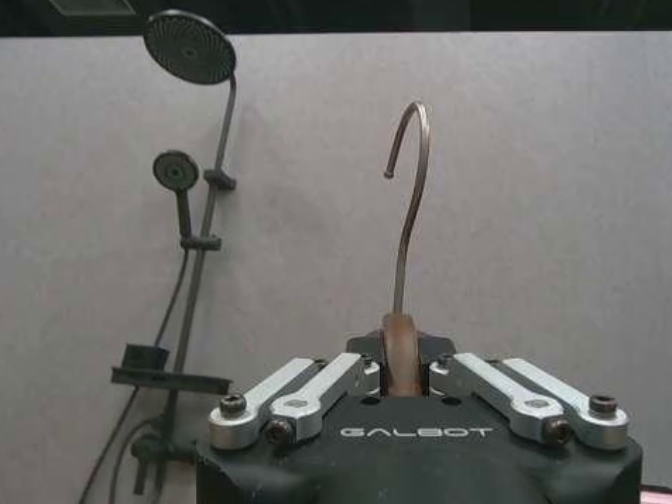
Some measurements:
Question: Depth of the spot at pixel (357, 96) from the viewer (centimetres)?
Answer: Somewhere near 162 cm.

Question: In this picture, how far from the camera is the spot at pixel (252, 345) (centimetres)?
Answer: I'd estimate 148 cm.

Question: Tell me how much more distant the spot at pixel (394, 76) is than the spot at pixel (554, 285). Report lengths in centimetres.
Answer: 25 cm, approximately.

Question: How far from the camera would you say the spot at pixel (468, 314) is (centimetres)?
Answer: The spot at pixel (468, 314) sits about 139 cm away.

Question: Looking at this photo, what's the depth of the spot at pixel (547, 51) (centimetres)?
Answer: It's roughly 153 cm from the lens.

